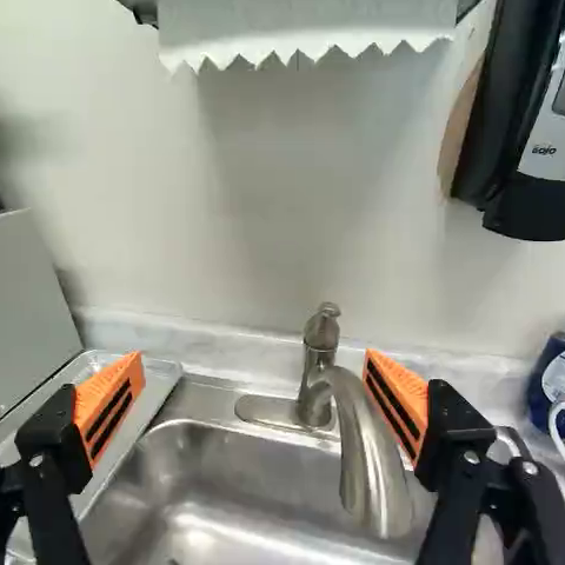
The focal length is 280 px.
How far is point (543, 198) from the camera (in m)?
0.26
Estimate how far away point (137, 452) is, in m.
0.43
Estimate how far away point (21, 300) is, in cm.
46.1
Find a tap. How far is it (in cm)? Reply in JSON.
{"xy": [374, 494], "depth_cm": 19.6}
